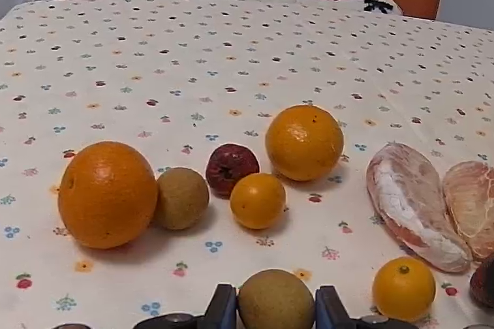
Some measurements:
From the image, the width of the small orange near x=259, y=198 is estimated at 0.9 in.
Of the red fruit near x=230, y=162 and the large orange near x=107, y=189, the more distant from the viewpoint is the red fruit.
